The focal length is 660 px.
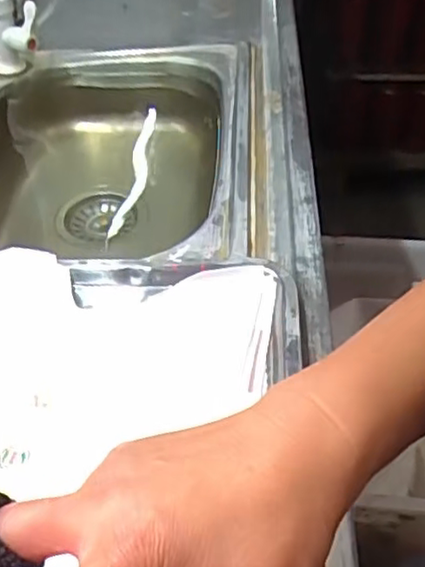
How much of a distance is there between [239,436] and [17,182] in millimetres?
690

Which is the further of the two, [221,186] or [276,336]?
[221,186]

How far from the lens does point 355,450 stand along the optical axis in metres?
0.235

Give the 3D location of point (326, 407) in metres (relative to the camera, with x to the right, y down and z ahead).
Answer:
(0.043, 0.047, 0.249)

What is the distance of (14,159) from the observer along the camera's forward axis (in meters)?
0.873

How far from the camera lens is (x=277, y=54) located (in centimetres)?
87.6

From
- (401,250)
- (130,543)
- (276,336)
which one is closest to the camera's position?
(130,543)

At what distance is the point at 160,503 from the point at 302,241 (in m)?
0.371

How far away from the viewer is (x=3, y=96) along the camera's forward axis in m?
0.896

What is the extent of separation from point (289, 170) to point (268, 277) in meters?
0.179

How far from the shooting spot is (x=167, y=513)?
0.209m

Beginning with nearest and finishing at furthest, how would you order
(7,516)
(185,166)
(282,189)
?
(7,516), (282,189), (185,166)

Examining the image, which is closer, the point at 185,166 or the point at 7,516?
the point at 7,516

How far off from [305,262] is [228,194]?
11.9 centimetres

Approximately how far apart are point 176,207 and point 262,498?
567 millimetres

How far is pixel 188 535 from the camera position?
0.205 metres

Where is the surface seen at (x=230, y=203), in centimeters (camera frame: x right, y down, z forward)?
(1.5, -7.0, 60.5)

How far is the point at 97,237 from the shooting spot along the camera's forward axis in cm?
73.3

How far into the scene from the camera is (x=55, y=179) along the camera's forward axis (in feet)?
2.801

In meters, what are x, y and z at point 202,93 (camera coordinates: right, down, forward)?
(-0.016, -0.249, 0.905)

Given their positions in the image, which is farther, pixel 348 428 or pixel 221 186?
pixel 221 186

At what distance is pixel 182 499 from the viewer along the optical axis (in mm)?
215

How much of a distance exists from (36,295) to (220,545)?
34.2 centimetres
